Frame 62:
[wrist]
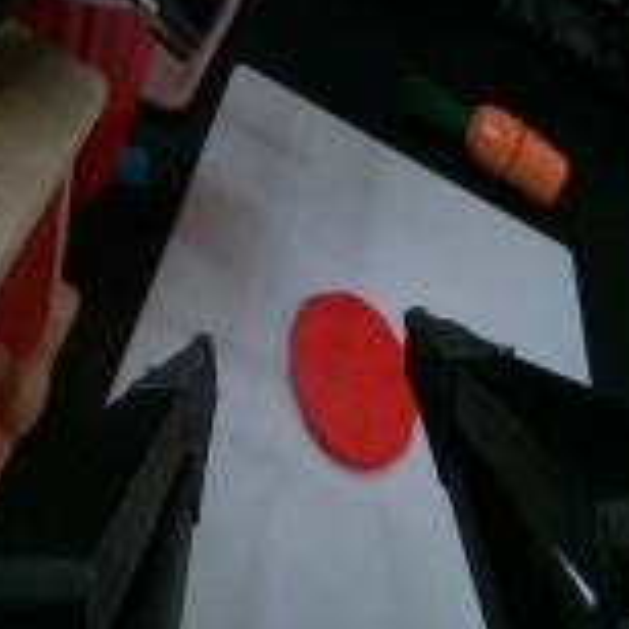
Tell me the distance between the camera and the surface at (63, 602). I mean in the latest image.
The surface at (63, 602) is at a depth of 7.1 cm.
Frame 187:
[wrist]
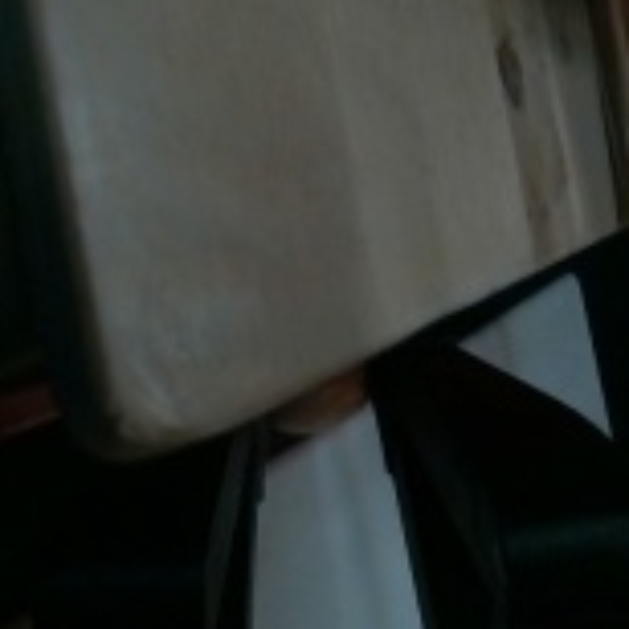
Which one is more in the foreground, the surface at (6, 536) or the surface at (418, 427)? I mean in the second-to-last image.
Of the surface at (6, 536) and the surface at (418, 427), the lower depth value goes to the surface at (6, 536).
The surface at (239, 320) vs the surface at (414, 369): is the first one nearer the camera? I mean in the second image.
Yes
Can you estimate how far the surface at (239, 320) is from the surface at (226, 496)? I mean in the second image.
In the real scene, the surface at (226, 496) and the surface at (239, 320) are separated by 3.1 cm, point to point.
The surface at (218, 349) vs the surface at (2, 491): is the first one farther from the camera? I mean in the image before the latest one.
Yes
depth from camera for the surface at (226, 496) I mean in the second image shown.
The distance from the camera to the surface at (226, 496) is 9.6 cm.
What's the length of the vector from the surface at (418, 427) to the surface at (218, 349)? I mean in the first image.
distance from the surface at (418, 427) to the surface at (218, 349) is roughly 10.5 cm
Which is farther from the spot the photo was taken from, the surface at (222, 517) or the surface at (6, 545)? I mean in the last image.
Of the two, the surface at (222, 517) and the surface at (6, 545), the farther is the surface at (6, 545).
